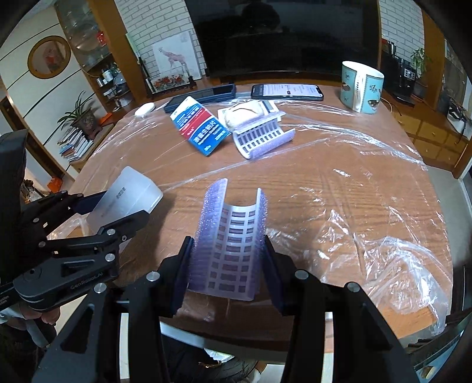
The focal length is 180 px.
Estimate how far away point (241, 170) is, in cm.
21.7
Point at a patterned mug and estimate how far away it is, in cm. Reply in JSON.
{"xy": [362, 83], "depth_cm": 18.8}
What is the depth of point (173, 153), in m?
0.27
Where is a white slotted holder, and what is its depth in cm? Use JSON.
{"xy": [225, 267], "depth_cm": 9.3}
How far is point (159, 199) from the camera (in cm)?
17.1
